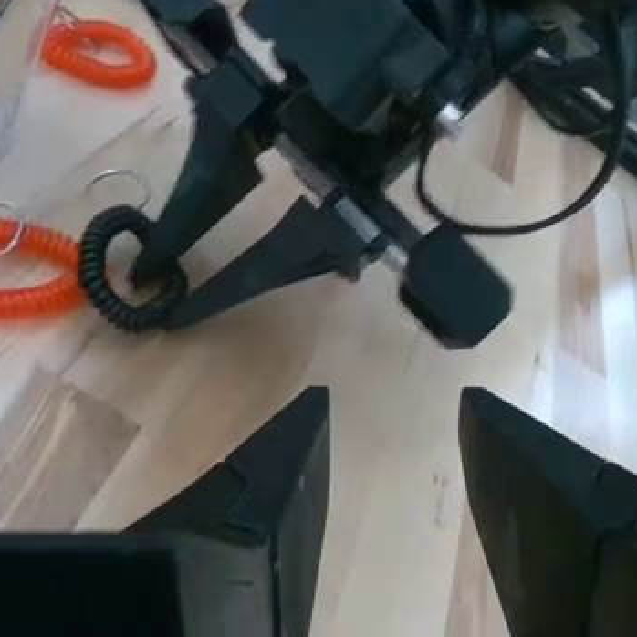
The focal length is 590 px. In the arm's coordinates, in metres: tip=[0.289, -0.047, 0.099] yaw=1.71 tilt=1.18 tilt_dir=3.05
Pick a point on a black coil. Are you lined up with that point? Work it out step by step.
Black coil: pixel (141, 318)
Spot straight below the gripper: (205, 602)
Offset right in the picture ~ -0.045 m
Offset up in the picture ~ 0.090 m
Picture right, in the arm's axes = (cos(yaw), sin(yaw)) = (cos(1.71), sin(1.71)) = (-0.139, 0.990)
Picture up, in the arm's axes = (-sin(yaw), cos(yaw)) = (-0.990, -0.139)
Move = offset right * picture right + offset up * picture up = -0.045 * (-0.139, 0.990) + 0.090 * (-0.990, -0.139) = (-0.083, -0.057) m
Target = tip + move = (0.289, -0.047) + (-0.083, -0.057) = (0.206, -0.104) m
Distance to move = sqrt((-0.083)**2 + (-0.057)**2) = 0.101 m
Lined up (within 0.02 m)? 0.101 >= 0.02, so no
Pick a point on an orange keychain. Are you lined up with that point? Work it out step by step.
Orange keychain: pixel (75, 35)
Spot straight below the gripper: (205, 602)
Offset right in the picture ~ -0.119 m
Offset up in the picture ~ 0.246 m
Picture right, in the arm's axes = (cos(yaw), sin(yaw)) = (cos(1.71), sin(1.71)) = (-0.139, 0.990)
Picture up, in the arm's axes = (-sin(yaw), cos(yaw)) = (-0.990, -0.139)
Move = offset right * picture right + offset up * picture up = -0.119 * (-0.139, 0.990) + 0.246 * (-0.990, -0.139) = (-0.227, -0.152) m
Target = tip + move = (0.289, -0.047) + (-0.227, -0.152) = (0.062, -0.199) m
Distance to move = sqrt((-0.227)**2 + (-0.152)**2) = 0.273 m
Lined up (within 0.02 m)? 0.273 >= 0.02, so no
